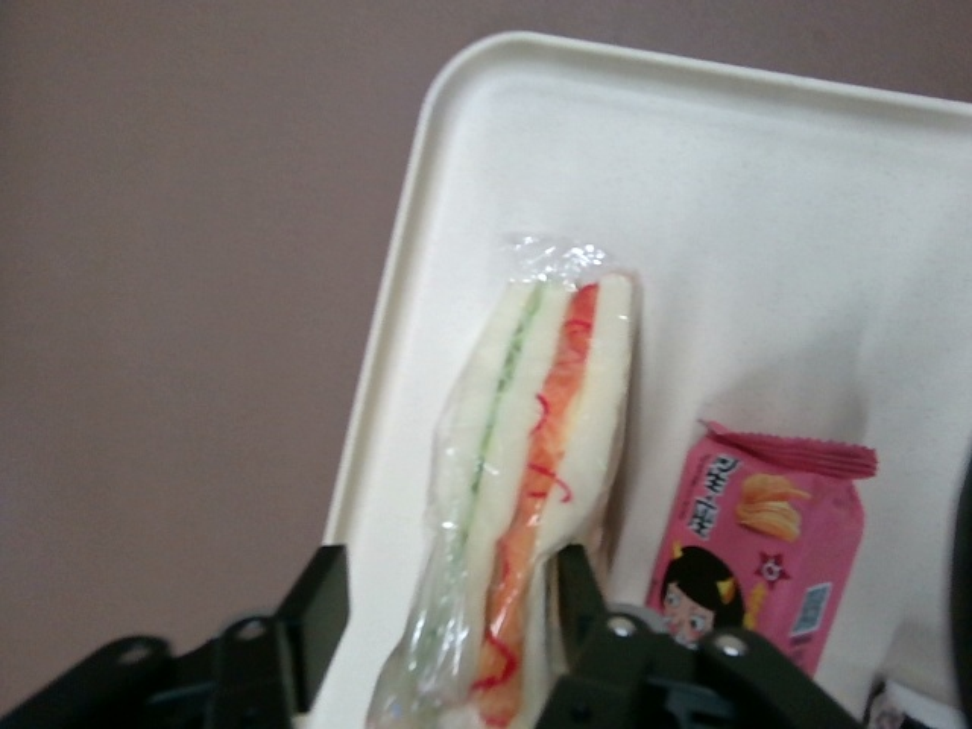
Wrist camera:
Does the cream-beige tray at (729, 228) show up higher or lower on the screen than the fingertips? The cream-beige tray at (729, 228) is higher in the image.
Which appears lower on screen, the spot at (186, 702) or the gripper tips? The spot at (186, 702) is lower in the frame.
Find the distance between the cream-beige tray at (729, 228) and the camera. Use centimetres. Approximately 19.8 centimetres.
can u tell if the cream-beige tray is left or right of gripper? My answer: right.
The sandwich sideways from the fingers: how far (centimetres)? That's 2.0 centimetres to the right.
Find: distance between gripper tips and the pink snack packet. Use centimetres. 8.6 centimetres.
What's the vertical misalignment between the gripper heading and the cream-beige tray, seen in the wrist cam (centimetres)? You need 9.4 centimetres up.
